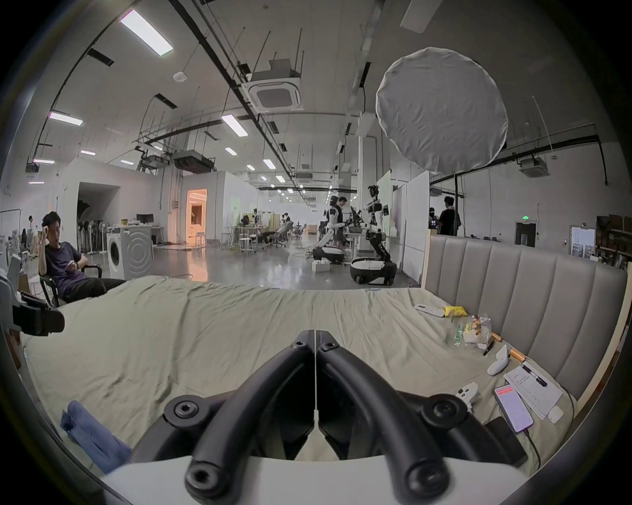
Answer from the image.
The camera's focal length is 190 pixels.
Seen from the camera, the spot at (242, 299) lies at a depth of 0.86 m.
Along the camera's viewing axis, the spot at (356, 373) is 0.06 m out.
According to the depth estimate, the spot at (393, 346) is 0.52 m from the camera.
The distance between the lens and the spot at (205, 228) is 6.49 m.
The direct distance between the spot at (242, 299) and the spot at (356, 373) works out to 0.90 m.
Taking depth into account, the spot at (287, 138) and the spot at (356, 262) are 6.39 m apart.
